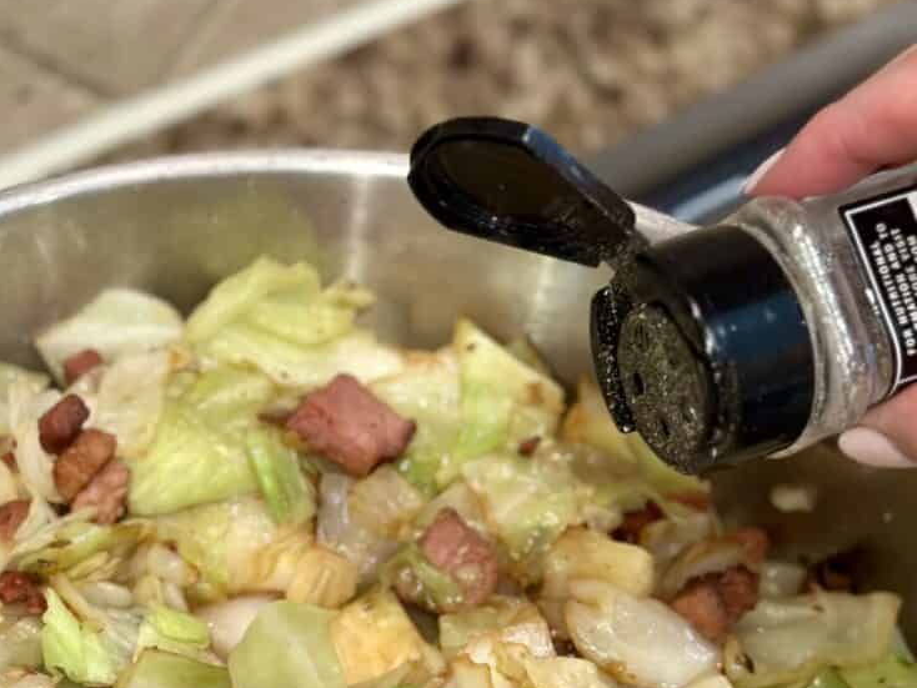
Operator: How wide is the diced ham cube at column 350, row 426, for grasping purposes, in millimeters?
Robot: Looks like 16mm.
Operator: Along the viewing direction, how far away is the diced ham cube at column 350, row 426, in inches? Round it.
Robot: Somewhere near 18in.
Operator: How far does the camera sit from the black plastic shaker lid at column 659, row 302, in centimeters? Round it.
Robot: About 37cm from the camera.
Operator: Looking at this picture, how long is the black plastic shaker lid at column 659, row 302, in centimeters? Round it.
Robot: Looks like 8cm.
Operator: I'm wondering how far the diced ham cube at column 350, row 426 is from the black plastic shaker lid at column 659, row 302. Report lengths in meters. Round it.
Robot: About 0.10m.
